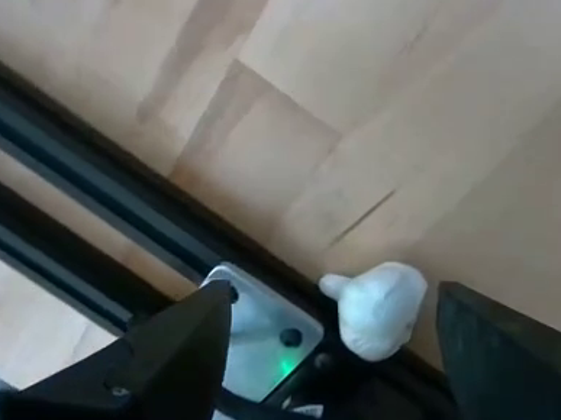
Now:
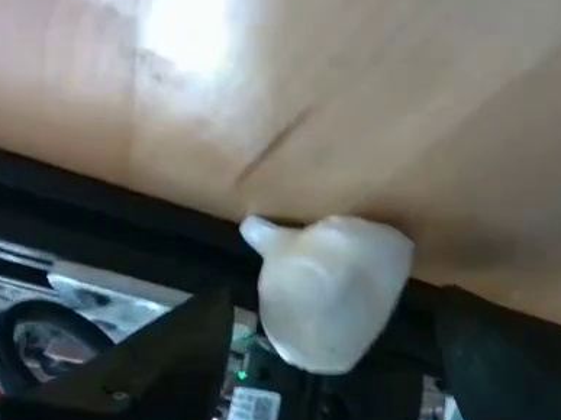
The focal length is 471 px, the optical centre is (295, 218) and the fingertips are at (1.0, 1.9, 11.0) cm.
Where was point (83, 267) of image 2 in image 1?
[236, 266]
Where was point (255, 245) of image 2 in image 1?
[330, 293]
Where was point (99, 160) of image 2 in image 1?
[258, 226]
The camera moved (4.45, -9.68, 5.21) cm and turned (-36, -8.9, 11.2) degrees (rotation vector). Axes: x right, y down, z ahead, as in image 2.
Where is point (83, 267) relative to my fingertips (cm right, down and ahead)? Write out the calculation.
Match in image 1: (236, 266)
Lens distortion: small
Corrected for the turn = (236, 266) rotated by (36, 8.9, -11.2) degrees = (288, -48)
Shift in y = -48 − 267 = -315 px
Pixels from centre = -48 − 218 = -266 px
Depth = (focal length × move down − pixels from centre × move ahead) / shift = (471 × (-9.68) − (-266) × 5.21) / (-315) = (-4559.28 − (-1385.86)) / (-315) = -3173.42 / (-315) = 10.1 cm
Right of the camera = (x − centre x) × depth / focal length = (83 − 295) × 10.1 / 471 = -4.5 cm
Down from the camera = (y − centre y) × depth / focal length = (267 − 218) × 10.1 / 471 = 1.1 cm
From the fingertips = (right, down, depth) − fingertips = (-4.5, 1.1, 10.1) − (1.0, 1.9, 11.0) = (-5.5, -0.8, -0.9) cm
Would the fingertips close on that exact spot? no
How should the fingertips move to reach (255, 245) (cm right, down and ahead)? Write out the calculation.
Match in image 1: (330, 293)
Lens distortion: small
Corrected for the turn = (330, 293) rotated by (36, 8.9, -11.2) degrees = (399, -41)
Shift in y = -41 − 245 = -286 px
Pixels from centre = -41 − 218 = -259 px
Depth = (focal length × move down − pixels from centre × move ahead) / shift = (471 × (-9.68) − (-259) × 5.21) / (-286) = (-4559.28 − (-1349.39)) / (-286) = -3209.89 / (-286) = 11.2 cm
Right of the camera = (x − centre x) × depth / focal length = (255 − 295) × 11.2 / 471 = -1.0 cm
Down from the camera = (y − centre y) × depth / focal length = (245 − 218) × 11.2 / 471 = 0.6 cm
From the fingertips = (right, down, depth) − fingertips = (-1.0, 0.6, 11.2) − (1.0, 1.9, 11.0) = (-2.0, -1.3, 0.2) cm
Would the fingertips close on that exact spot? maybe
